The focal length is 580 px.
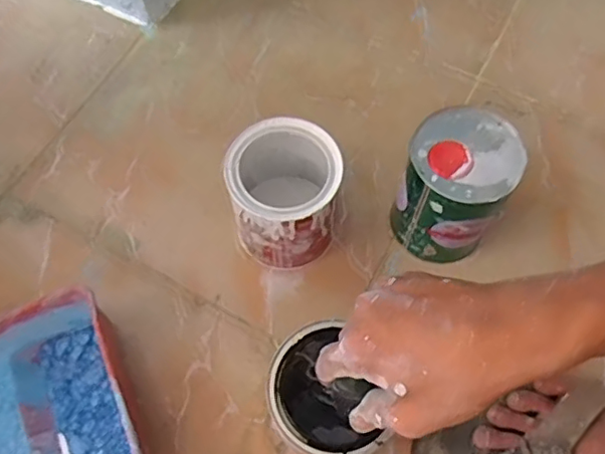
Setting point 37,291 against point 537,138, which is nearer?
point 37,291

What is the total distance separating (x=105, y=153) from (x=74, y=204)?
72mm

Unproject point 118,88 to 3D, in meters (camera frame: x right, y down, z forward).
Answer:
(-0.227, -0.170, 0.720)

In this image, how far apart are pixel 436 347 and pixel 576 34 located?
1.919 feet

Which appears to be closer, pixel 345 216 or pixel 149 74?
pixel 345 216

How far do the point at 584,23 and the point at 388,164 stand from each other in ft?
1.111

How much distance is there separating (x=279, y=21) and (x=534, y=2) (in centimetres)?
33.1

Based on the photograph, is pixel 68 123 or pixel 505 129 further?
pixel 68 123

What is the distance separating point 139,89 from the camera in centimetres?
71.9

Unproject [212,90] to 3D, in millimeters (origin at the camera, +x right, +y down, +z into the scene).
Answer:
(-111, -168, 721)

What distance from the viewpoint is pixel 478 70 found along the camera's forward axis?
2.374 ft

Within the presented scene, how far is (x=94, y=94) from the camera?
716 millimetres

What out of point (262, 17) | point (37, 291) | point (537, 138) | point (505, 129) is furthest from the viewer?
point (262, 17)

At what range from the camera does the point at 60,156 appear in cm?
67.4

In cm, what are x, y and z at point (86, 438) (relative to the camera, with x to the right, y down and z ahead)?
(-19.8, 19.4, 53.6)

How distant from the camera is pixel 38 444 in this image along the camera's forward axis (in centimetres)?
52.8

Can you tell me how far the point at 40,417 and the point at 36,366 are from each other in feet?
0.159

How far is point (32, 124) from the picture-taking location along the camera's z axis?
2.273 ft

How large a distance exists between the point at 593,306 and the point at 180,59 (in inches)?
23.11

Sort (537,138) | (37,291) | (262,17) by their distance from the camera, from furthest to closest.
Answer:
1. (262,17)
2. (537,138)
3. (37,291)

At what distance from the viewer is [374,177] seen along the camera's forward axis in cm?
65.1

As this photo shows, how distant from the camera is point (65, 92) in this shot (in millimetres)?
716

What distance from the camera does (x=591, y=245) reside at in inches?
24.43
